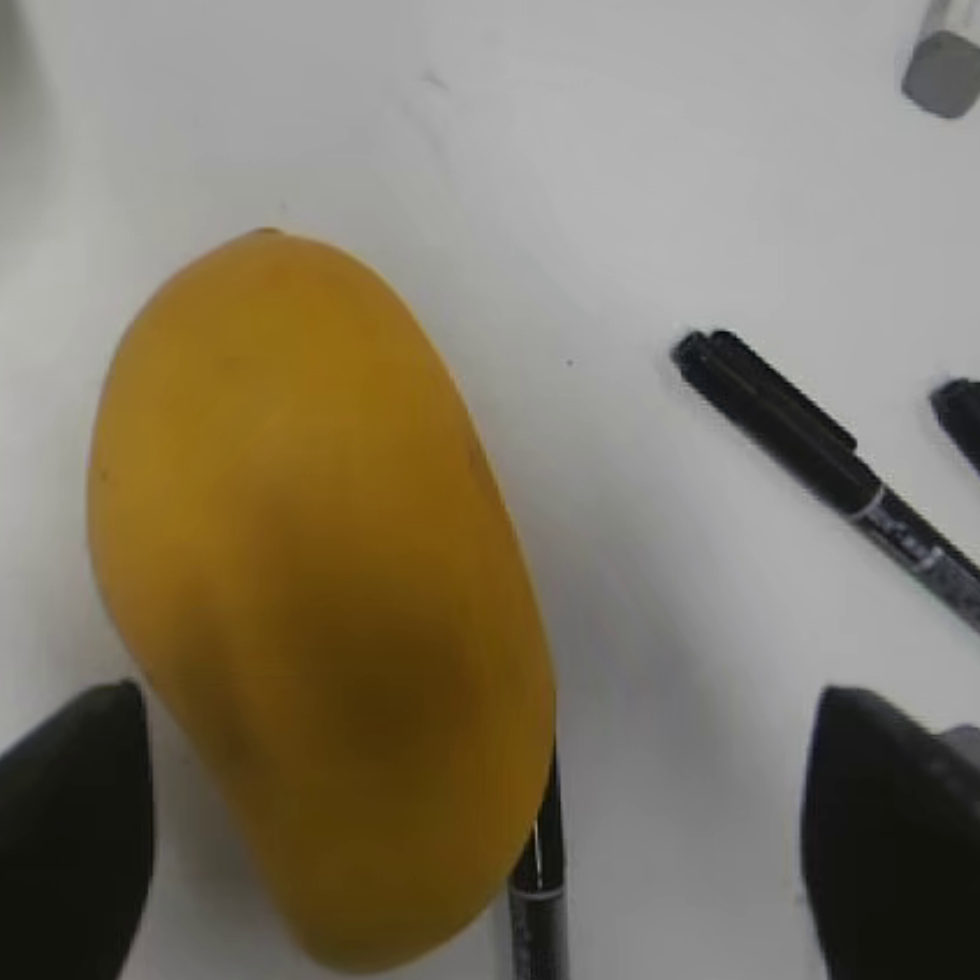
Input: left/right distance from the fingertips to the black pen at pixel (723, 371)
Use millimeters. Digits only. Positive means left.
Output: -51
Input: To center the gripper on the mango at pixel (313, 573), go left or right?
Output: left
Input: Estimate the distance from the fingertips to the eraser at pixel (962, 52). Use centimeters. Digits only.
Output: 19.0
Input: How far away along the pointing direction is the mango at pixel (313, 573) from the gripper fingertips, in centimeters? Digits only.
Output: 3.6
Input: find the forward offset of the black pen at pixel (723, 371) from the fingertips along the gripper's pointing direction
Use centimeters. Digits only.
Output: 11.4
